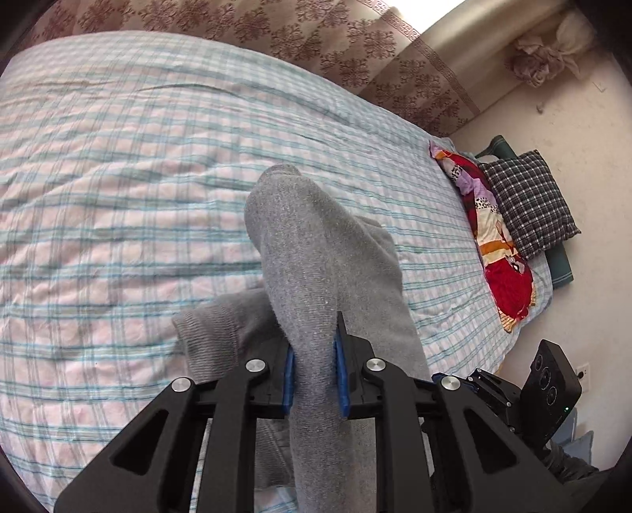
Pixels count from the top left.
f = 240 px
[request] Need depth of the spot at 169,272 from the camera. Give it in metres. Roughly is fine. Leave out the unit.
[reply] 0.18
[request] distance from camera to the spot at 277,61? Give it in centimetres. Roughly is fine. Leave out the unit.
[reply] 41
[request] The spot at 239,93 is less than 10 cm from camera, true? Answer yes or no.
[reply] No.
